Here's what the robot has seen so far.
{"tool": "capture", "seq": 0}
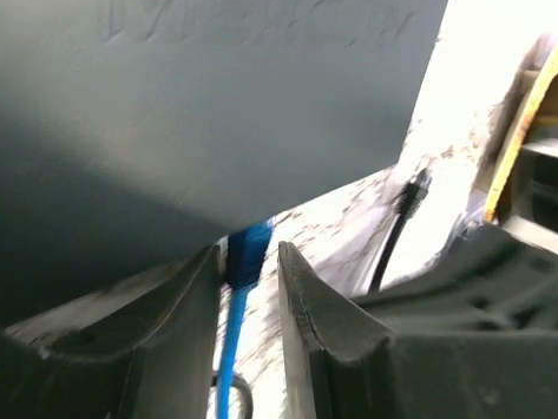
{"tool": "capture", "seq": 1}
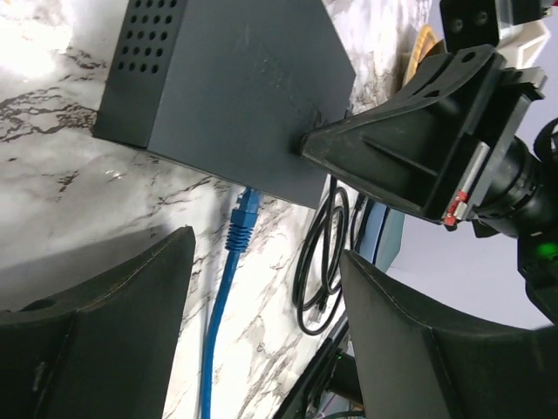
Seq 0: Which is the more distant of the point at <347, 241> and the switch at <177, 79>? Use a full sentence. Given the point at <347, 241> and the switch at <177, 79>, the farther one from the lens is the point at <347, 241>.
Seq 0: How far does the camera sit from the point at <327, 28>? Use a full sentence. The camera sees the point at <327, 28> at a depth of 10.5 centimetres.
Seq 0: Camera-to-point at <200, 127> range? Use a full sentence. The range from the camera to the point at <200, 127> is 8.5 centimetres.
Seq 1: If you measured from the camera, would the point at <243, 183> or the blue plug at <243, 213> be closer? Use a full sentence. Between the blue plug at <243, 213> and the point at <243, 183>, the nearer to the camera turns out to be the point at <243, 183>.
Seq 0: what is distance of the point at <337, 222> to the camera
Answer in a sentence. The camera's distance to the point at <337, 222> comes out to 22.7 centimetres.
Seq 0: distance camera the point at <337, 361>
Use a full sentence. The distance between the lens and the point at <337, 361> is 4.7 centimetres.
